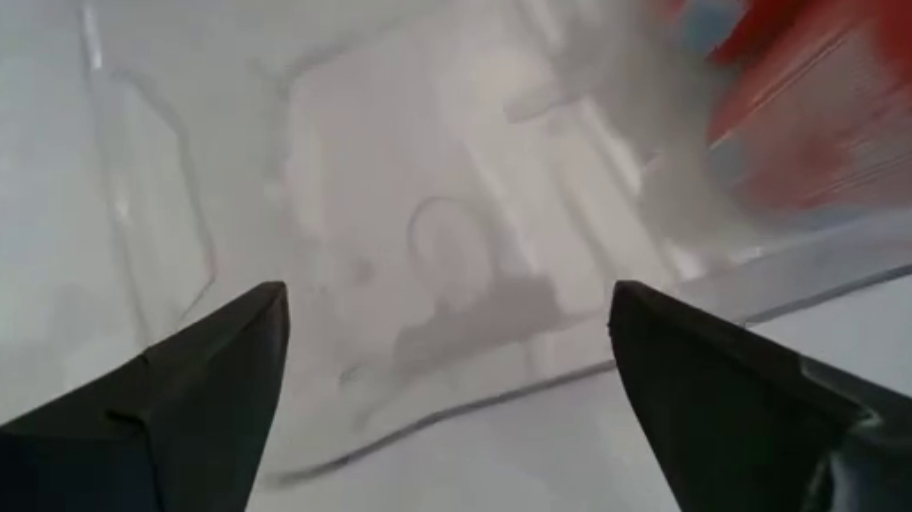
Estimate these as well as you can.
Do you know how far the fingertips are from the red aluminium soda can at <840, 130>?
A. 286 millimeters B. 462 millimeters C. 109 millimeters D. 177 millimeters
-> C. 109 millimeters
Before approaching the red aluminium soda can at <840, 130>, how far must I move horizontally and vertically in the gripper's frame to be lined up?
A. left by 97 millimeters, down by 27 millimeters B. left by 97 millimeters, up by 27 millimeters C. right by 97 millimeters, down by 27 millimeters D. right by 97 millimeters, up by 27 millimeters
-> D. right by 97 millimeters, up by 27 millimeters
